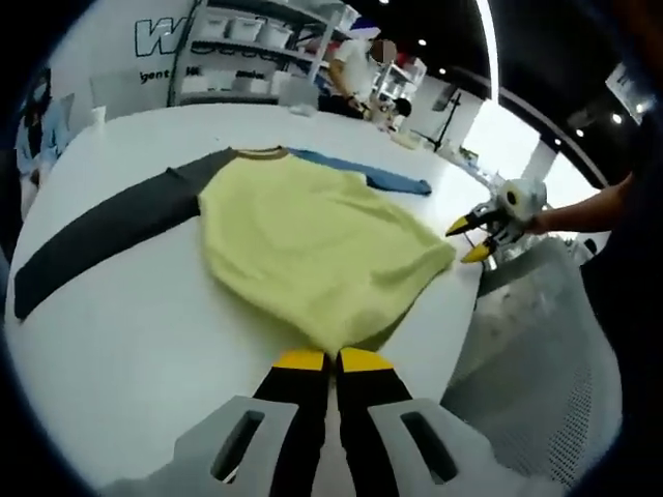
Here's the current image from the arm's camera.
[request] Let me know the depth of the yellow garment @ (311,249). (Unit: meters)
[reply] 0.237 m.
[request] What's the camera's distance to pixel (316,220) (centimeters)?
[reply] 28.4 cm.
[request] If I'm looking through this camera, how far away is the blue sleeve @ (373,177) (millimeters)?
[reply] 493 mm.
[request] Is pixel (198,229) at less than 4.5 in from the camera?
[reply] No.
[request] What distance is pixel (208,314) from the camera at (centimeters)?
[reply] 14.8 cm.
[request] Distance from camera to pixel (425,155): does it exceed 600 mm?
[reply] Yes.
